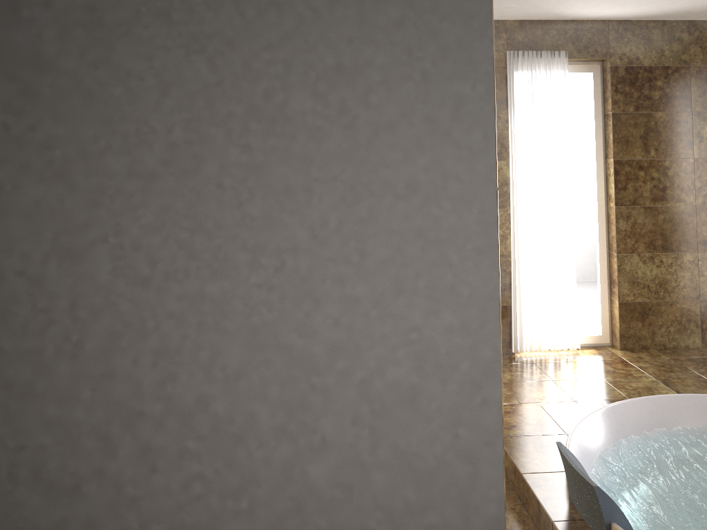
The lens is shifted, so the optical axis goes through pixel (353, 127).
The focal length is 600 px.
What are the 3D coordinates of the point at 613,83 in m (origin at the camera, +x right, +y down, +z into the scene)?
(1.99, -0.34, 4.56)

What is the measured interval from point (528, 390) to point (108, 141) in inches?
149

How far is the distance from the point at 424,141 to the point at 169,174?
0.82 feet

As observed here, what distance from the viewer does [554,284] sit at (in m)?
4.44

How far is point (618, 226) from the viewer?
451 centimetres

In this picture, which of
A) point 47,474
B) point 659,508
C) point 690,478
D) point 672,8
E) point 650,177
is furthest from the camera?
point 650,177

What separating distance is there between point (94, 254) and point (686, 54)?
4980 mm

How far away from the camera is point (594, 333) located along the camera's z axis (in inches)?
196

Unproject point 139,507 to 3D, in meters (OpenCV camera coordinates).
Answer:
(-0.20, 0.35, 0.56)

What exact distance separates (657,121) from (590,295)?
101 inches

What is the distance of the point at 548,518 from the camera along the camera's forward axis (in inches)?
87.4

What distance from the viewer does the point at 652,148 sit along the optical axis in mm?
4555

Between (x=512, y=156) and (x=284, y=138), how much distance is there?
4066 mm

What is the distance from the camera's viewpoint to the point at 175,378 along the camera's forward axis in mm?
564

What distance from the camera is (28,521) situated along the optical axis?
550 millimetres

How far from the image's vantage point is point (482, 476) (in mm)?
577

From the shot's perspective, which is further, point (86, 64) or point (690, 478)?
point (690, 478)

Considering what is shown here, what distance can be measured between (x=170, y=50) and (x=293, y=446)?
0.40 meters

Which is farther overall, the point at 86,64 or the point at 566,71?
the point at 566,71

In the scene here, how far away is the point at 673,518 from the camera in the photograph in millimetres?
2257

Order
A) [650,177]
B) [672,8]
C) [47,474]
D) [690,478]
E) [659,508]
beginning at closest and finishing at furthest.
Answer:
[47,474] → [659,508] → [690,478] → [672,8] → [650,177]

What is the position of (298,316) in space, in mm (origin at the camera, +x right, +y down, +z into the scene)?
(-53, 182, 575)

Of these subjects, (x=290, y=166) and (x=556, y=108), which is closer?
(x=290, y=166)
